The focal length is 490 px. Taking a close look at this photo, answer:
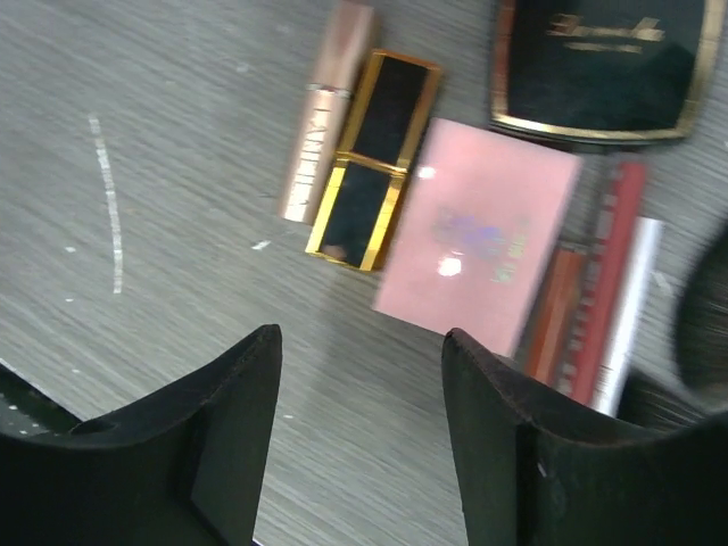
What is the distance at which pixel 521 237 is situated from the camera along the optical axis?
0.170 m

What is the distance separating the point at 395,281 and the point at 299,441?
0.081m

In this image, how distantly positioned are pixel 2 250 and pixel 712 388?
0.302 meters

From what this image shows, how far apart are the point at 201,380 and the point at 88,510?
48 millimetres

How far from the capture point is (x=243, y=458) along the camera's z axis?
106 mm

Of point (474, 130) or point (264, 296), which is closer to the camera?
point (474, 130)

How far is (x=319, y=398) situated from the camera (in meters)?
0.201

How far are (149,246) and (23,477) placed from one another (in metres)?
0.184

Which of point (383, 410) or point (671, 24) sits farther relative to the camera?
point (383, 410)

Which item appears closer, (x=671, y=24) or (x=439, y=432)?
(x=671, y=24)

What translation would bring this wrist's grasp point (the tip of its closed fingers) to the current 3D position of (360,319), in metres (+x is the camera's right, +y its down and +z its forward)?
(0.000, -0.002, 0.046)

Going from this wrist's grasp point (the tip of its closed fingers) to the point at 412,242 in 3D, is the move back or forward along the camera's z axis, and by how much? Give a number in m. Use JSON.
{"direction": "forward", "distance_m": 0.029}

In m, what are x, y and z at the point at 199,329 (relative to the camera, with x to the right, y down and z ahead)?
(-0.070, 0.024, 0.211)

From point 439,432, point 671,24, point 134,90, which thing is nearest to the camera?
point 671,24

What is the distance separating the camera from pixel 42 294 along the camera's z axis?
0.229m

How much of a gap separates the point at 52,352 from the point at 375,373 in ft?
0.506

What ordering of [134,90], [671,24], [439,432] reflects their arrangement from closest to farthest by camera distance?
[671,24] < [439,432] < [134,90]

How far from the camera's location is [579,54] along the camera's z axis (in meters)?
0.155

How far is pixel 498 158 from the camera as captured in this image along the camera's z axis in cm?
17.0

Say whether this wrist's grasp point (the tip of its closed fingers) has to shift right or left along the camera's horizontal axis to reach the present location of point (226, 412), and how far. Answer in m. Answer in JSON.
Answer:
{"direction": "left", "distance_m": 0.024}

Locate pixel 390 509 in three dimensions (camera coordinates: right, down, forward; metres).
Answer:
(0.011, 0.095, 0.197)

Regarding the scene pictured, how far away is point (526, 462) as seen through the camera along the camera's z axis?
71 millimetres

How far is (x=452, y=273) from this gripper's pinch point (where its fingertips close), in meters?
0.047

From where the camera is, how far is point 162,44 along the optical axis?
20.8 centimetres

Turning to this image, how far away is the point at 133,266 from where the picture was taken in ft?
0.711

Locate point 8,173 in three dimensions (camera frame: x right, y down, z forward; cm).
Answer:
(-16.5, -4.6, 22.9)

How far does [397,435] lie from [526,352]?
60 millimetres
